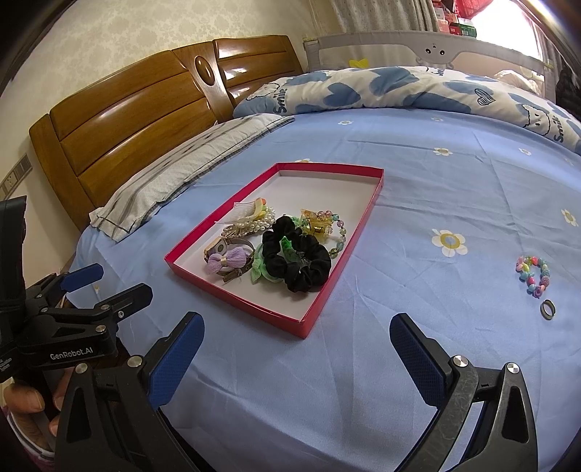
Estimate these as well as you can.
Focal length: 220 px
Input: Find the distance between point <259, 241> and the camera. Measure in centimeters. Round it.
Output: 29 cm
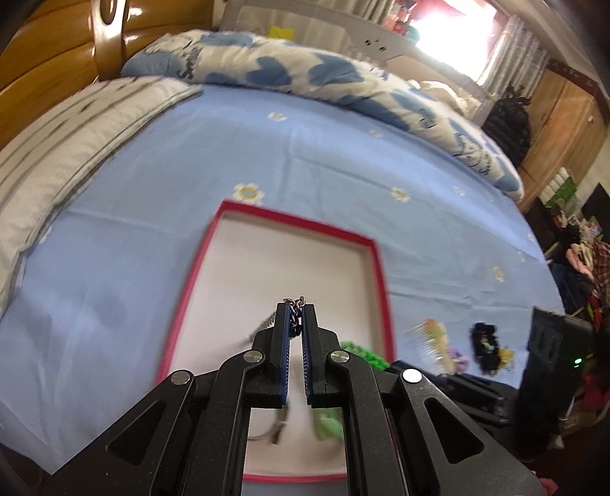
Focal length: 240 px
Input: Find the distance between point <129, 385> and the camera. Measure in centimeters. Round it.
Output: 14 cm
